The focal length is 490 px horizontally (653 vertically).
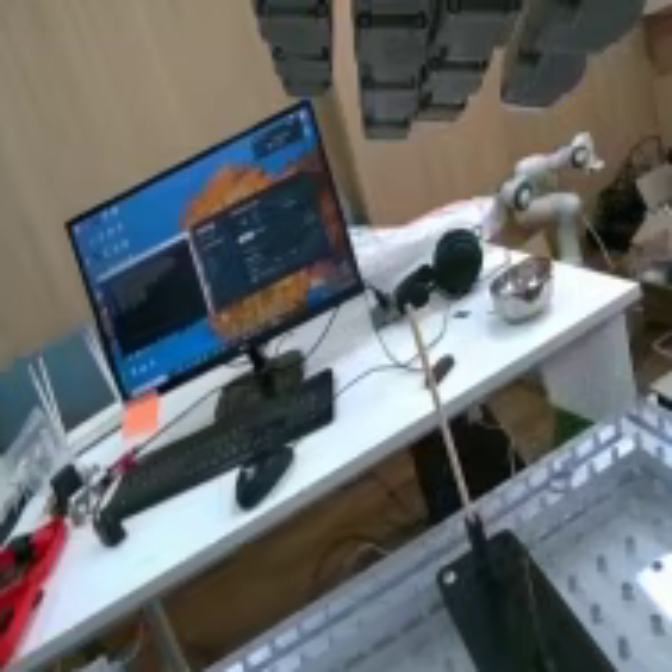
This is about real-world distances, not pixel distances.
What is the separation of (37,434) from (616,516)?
111.7 centimetres

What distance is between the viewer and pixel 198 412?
1.143 m

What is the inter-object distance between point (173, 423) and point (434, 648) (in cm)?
91.8

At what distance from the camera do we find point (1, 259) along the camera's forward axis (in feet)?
8.458

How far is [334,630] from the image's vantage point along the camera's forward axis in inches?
15.94

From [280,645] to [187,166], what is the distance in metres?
0.802

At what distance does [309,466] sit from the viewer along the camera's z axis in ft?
2.495

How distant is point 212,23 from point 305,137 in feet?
6.223

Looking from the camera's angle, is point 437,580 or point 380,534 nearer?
point 437,580

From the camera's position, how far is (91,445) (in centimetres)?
129.5

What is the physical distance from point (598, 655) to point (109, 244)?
3.364 feet

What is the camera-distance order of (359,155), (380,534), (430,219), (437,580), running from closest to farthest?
(437,580) < (430,219) < (380,534) < (359,155)

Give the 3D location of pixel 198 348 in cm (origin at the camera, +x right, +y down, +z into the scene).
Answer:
(-29.1, 2.0, 106.0)

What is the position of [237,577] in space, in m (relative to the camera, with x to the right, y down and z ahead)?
(-0.375, 0.697, 1.921)

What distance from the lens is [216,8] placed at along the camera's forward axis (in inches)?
100.30

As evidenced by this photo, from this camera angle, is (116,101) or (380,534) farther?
(116,101)

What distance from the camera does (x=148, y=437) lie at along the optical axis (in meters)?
1.150

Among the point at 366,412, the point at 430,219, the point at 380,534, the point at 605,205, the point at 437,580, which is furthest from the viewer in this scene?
the point at 605,205

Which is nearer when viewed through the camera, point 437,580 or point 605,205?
point 437,580

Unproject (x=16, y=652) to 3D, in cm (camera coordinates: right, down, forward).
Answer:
(-43.8, 32.7, 70.5)

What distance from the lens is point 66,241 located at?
2.608m

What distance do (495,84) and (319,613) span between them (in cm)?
262.3

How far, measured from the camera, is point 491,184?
266.2 cm
